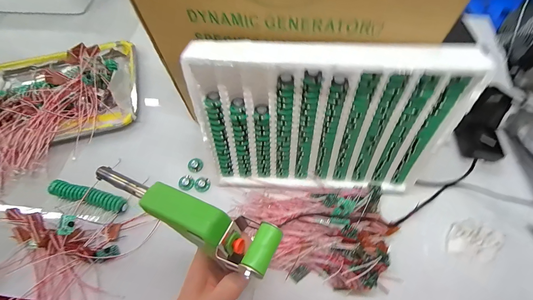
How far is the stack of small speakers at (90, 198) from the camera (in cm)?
45.6
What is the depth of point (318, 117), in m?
0.34
